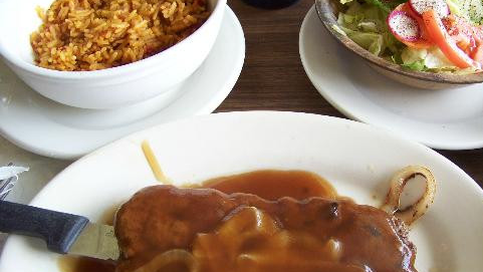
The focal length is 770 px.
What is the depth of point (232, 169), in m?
0.473
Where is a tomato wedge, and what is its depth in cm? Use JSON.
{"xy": [446, 41], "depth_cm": 51.9}
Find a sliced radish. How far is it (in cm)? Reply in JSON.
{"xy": [428, 3], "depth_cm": 54.0}
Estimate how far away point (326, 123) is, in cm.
47.7
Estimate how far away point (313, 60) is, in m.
0.533
